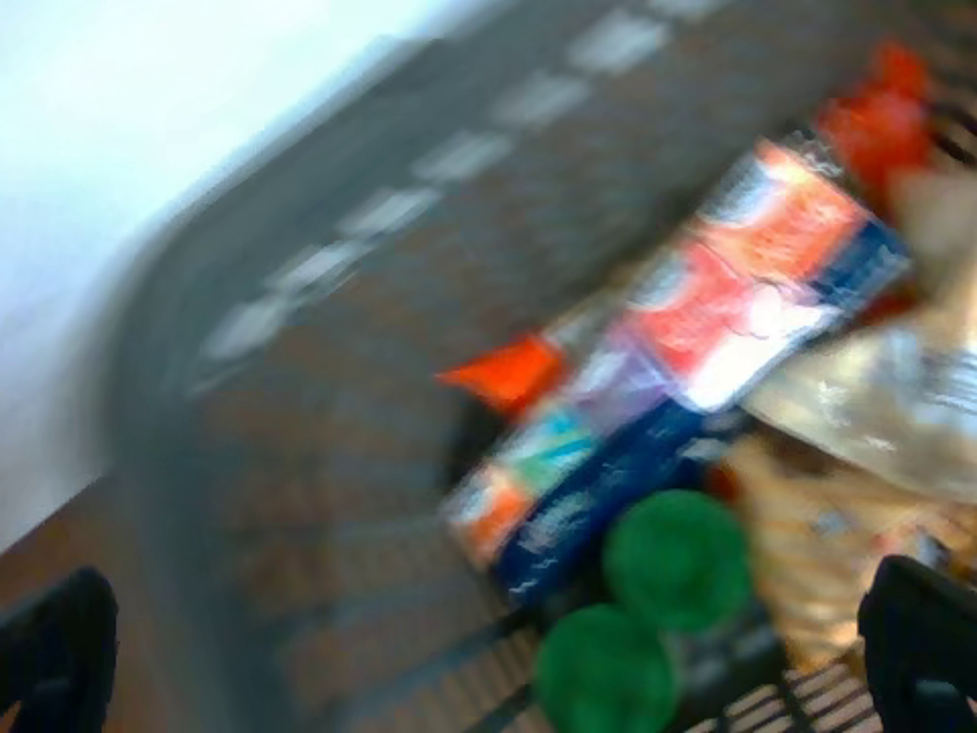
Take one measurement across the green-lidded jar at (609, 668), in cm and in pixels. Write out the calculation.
Actual span ≈ 6.8 cm
Edge pixels: (536, 668), (672, 668)
Span in pixels = 672 - 536 = 136 px
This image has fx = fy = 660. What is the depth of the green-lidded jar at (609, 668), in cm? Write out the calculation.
Distance = focal length × actual span / span in pixels = 660 × 6.8 / 136 = 33.0 cm
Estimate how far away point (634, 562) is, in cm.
33.5
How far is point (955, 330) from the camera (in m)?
0.261
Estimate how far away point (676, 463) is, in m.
0.341
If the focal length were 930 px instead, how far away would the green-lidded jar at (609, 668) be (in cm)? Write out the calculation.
Distance = focal length × actual span / span in pixels = 930 × 6.8 / 136 = 46.5 cm
